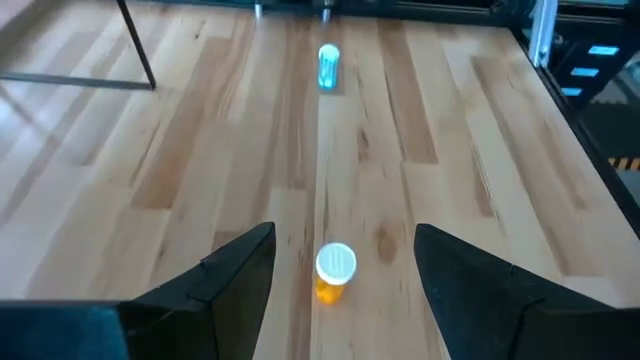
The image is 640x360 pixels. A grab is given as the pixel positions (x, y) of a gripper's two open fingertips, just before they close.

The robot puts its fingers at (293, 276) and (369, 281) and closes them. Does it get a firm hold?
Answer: Yes

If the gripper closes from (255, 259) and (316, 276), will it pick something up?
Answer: No

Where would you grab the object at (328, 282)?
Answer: [[301, 268], [363, 286]]

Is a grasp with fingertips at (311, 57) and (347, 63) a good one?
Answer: Yes

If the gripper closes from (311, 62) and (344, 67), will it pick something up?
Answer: Yes

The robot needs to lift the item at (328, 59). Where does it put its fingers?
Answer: [[310, 68], [344, 72]]

